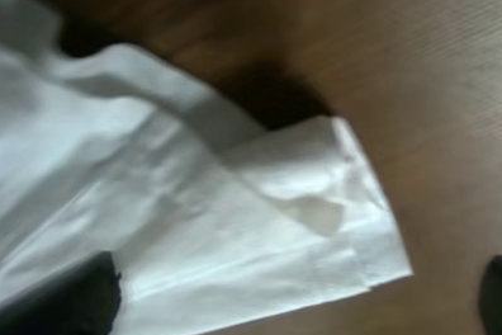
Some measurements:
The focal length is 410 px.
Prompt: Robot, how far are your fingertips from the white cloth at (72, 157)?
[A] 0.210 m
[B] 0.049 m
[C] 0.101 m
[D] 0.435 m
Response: C

